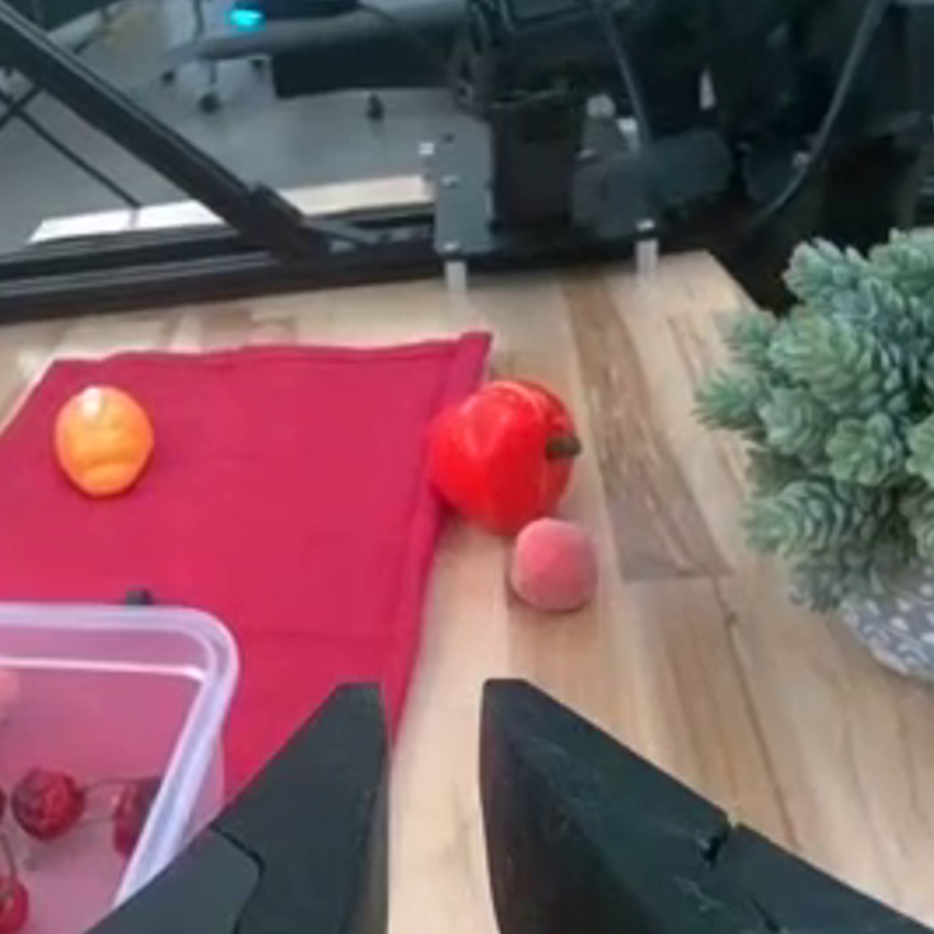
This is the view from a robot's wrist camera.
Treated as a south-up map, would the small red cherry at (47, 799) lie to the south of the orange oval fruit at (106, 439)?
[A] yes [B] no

B

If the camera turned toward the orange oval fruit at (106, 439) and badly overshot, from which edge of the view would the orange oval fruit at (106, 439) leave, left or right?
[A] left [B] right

B

